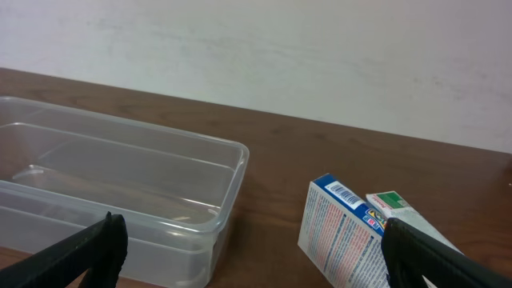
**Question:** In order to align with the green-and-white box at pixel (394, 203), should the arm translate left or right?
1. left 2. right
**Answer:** 2

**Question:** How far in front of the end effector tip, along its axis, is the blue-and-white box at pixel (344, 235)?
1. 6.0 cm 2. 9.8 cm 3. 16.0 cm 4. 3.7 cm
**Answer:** 2

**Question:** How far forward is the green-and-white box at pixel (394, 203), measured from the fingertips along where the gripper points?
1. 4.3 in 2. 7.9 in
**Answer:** 2

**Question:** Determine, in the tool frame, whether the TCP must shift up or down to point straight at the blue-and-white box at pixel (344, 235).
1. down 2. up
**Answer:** 1

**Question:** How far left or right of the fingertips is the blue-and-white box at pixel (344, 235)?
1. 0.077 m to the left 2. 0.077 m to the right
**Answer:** 2

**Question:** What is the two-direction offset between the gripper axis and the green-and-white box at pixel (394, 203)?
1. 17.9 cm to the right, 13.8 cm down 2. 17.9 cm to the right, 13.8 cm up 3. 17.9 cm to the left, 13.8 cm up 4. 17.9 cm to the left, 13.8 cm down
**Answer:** 1

